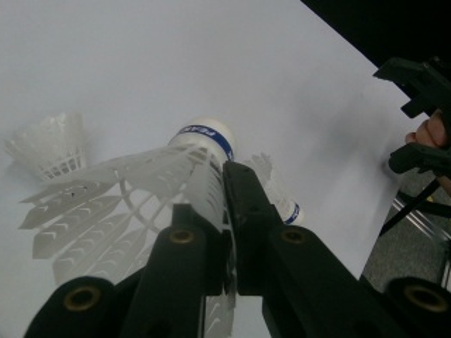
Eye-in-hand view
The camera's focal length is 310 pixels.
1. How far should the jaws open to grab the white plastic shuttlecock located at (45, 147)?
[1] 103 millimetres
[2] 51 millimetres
[2]
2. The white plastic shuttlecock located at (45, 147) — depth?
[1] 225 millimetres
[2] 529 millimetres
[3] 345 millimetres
[1]
